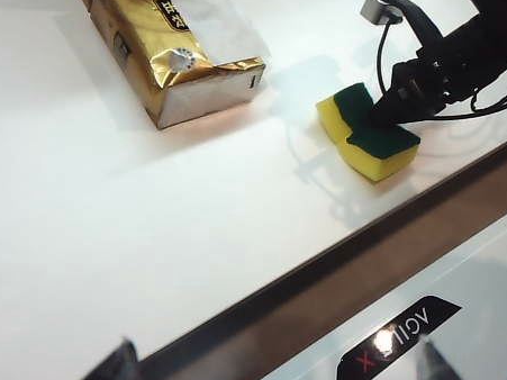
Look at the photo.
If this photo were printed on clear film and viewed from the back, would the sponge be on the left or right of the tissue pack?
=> left
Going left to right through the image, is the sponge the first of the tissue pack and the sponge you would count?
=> no
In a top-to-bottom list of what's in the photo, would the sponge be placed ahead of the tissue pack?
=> no
